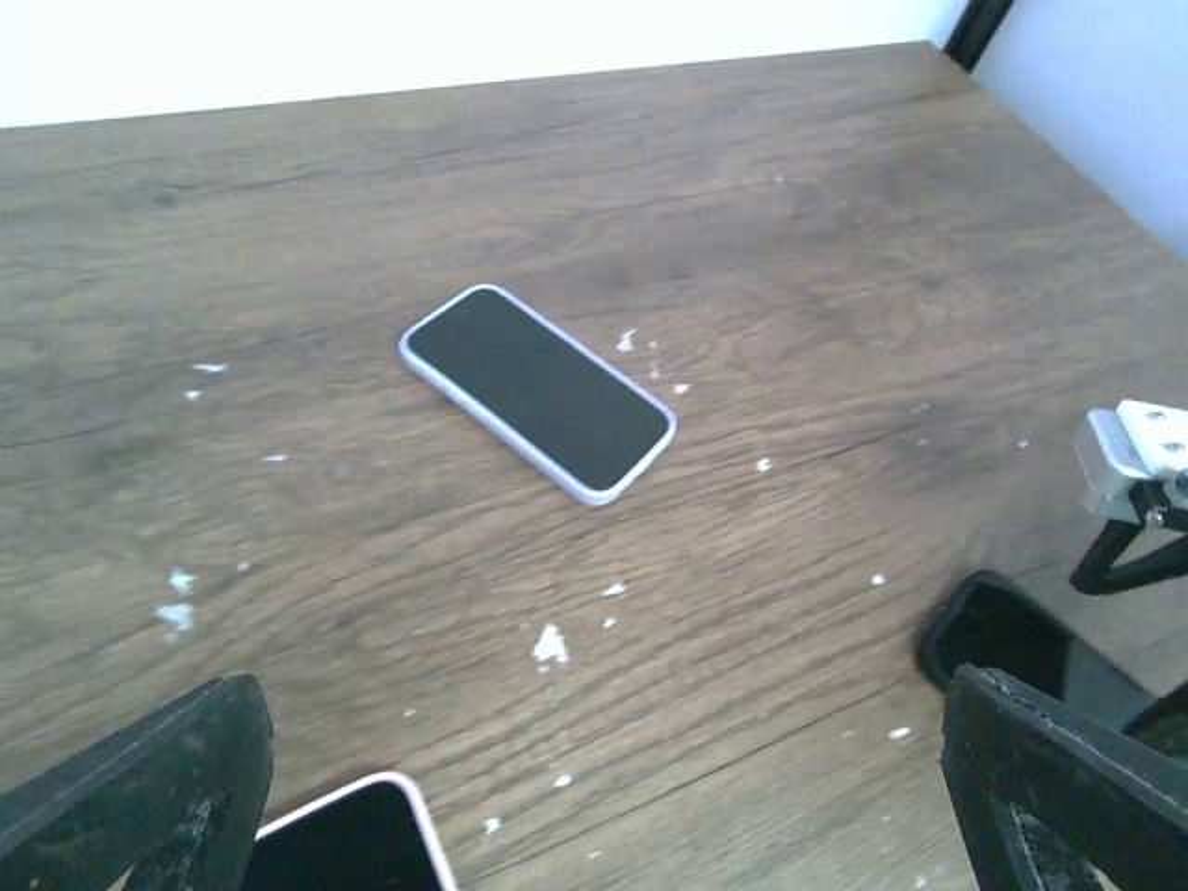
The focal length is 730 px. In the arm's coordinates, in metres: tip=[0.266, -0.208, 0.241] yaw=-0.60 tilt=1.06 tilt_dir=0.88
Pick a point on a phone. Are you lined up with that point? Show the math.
Phone: at (559, 403)
Going straight down, the gripper lands at: (511, 882)
Gap right in the image ≈ 0.011 m
Gap up in the image ≈ 0.225 m
Image right, in the arm's axes = (cos(yaw), sin(yaw)) = (cos(-0.60), sin(-0.60)) = (0.825, -0.565)
Image up, in the arm's axes = (-sin(yaw), cos(yaw)) = (0.565, 0.825)
Move = gap right × image right + gap up × image up = 0.011 × (0.825, -0.565) + 0.225 × (0.565, 0.825) = (0.136, 0.179) m
New position = tip + move = (0.266, -0.208) + (0.136, 0.179) = (0.402, -0.029) m
Distance to move = √(0.136² + 0.179²) = 0.225 m
Lined up (within 0.02 m)? 0.225 ≥ 0.02, so no
